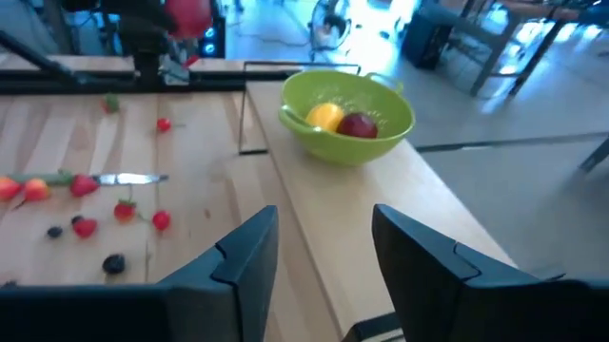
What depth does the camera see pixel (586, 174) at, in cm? 233.0 cm or so.
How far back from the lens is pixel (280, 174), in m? Maybe 0.348 m.
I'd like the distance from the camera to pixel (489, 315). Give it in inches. 2.1 in, roughly.
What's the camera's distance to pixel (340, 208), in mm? The camera is 320 mm from pixel (340, 208).
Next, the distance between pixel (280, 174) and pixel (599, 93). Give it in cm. Close to 492.8 cm.
